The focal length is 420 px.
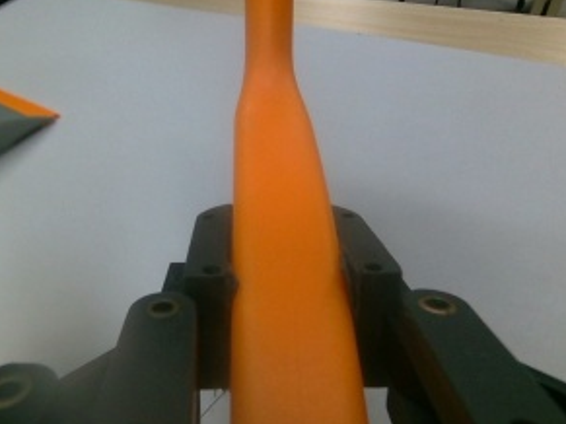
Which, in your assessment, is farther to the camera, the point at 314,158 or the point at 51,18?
the point at 51,18

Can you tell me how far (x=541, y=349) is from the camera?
0.485ft

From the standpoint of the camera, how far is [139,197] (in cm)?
21.2

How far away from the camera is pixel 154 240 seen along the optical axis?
19.1 cm

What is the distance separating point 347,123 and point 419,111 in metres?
0.04

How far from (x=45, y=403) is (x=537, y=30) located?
1.227ft

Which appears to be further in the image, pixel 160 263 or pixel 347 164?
pixel 347 164

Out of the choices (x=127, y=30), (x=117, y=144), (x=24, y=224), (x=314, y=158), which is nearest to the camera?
(x=314, y=158)

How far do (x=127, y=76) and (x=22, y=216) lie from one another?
137mm

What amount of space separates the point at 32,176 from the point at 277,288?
211 millimetres

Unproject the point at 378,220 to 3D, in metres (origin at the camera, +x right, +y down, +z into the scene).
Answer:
(0.041, 0.004, 0.190)

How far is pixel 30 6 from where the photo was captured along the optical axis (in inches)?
16.47

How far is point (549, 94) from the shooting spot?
0.24 meters

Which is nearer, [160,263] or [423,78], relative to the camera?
[160,263]

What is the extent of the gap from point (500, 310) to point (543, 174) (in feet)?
0.25

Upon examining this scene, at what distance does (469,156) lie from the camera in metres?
0.21

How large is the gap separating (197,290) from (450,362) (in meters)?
0.04

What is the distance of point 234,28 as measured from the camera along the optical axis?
1.087 feet

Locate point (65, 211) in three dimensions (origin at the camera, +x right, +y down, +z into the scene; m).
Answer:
(-0.114, -0.001, 0.210)

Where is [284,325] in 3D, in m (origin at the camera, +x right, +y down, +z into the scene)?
(0.000, 0.021, 0.078)

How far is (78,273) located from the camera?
18.2cm

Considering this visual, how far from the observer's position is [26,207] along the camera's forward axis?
21.5cm

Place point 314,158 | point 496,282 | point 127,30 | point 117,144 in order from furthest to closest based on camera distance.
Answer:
point 127,30 > point 117,144 > point 496,282 > point 314,158
